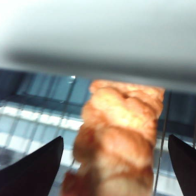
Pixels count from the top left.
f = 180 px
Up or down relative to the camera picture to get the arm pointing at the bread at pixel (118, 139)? Up.
